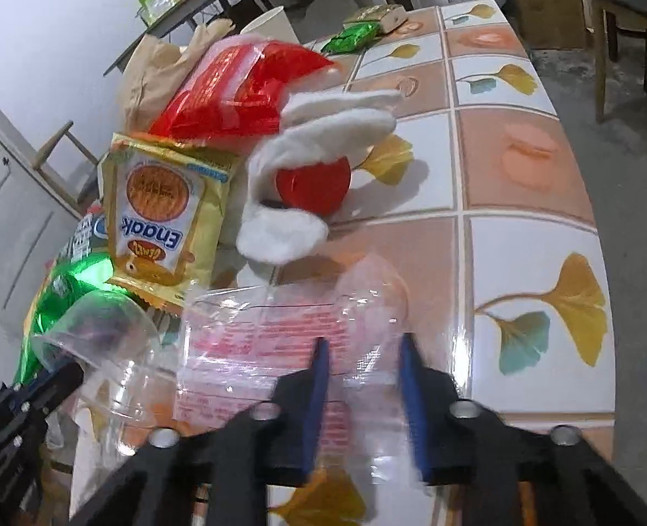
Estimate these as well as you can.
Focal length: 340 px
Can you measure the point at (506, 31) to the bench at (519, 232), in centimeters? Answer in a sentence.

In the real scene, the point at (506, 31) and the bench at (519, 232) are separated by 28.4 cm, point to point.

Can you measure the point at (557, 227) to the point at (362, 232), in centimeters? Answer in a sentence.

In the real scene, the point at (557, 227) and the point at (362, 232) are separated by 10.0 cm, point to point.

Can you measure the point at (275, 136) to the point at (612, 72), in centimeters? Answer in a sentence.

In the real scene, the point at (275, 136) and the point at (612, 72) are separated by 138.7 cm, point to point.

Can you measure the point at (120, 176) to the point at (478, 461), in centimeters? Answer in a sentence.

In the real scene, the point at (120, 176) and the point at (478, 461) are separated by 23.3 cm, point to point.

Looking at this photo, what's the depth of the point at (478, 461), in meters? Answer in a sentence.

From the lens, the point at (478, 461) is about 0.057 m away.

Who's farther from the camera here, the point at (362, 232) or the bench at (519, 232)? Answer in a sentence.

Between the bench at (519, 232) and the point at (362, 232), the one that lies farther from the camera is the point at (362, 232).

